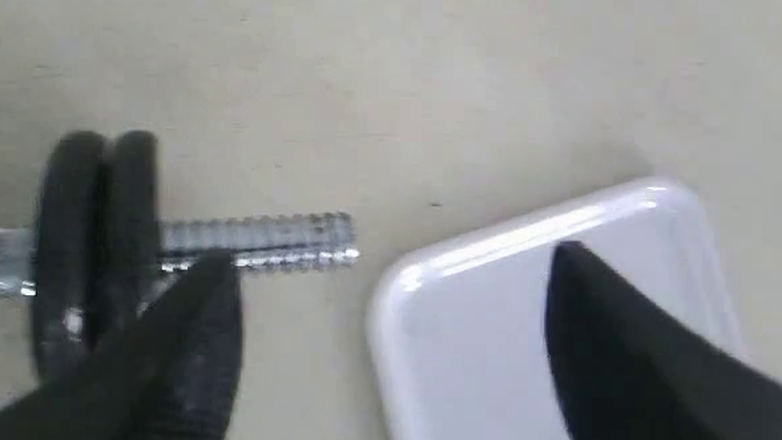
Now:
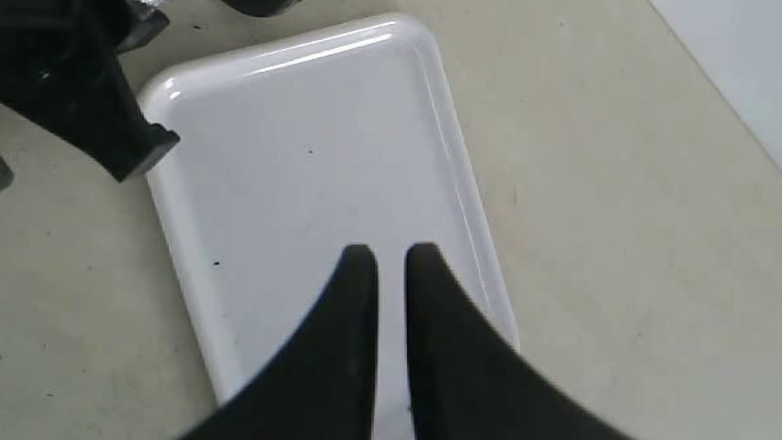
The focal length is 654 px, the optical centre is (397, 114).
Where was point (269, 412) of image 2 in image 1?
on the gripper
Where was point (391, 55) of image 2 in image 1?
[647, 227]
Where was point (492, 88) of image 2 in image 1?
[772, 262]
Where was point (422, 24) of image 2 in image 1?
[681, 187]
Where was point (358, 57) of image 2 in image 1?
[609, 232]
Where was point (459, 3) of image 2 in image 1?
[723, 158]
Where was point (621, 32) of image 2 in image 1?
out of view
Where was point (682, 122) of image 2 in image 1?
out of view
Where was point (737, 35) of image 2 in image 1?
out of view
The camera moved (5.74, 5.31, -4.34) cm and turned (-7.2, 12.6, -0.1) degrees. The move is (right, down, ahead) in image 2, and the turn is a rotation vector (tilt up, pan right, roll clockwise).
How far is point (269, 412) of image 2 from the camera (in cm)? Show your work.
In image 1: it moves with the camera, so can't triangulate
Estimated depth ≈ 6.9 cm
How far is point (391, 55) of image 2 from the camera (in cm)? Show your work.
In image 1: (647, 227)
Lens distortion: small
Without the rotation = (647, 227) rotated by (7.2, -12.6, 0.1) degrees = (490, 140)
Shift in x = 490 - 391 = 99 px
Pixels from centre = 490 - 397 = 93 px
Depth = (focal length × move right - pixels from centre × move ahead) / shift = (654 × 5.74 - 93 × (-4.34)) / 99 = (3753.96 - (-403.62)) / 99 = 4157.58 / 99 = 42.0 cm
